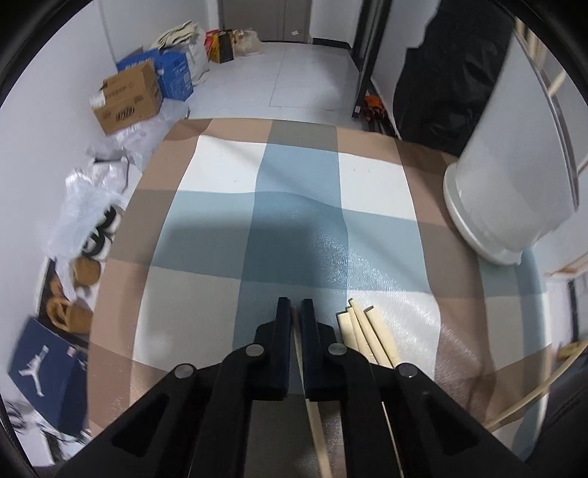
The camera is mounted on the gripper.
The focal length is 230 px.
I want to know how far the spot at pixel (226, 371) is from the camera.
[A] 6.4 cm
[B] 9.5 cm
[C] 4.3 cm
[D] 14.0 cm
[A] 6.4 cm
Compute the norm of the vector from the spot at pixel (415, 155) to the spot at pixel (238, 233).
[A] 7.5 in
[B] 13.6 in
[A] 7.5 in
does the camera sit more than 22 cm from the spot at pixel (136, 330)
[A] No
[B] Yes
[A] No
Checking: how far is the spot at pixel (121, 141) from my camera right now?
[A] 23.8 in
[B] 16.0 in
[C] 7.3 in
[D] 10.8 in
[A] 23.8 in
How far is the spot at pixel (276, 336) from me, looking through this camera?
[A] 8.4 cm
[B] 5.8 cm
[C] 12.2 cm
[A] 8.4 cm
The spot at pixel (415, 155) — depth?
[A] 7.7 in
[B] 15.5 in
[A] 7.7 in
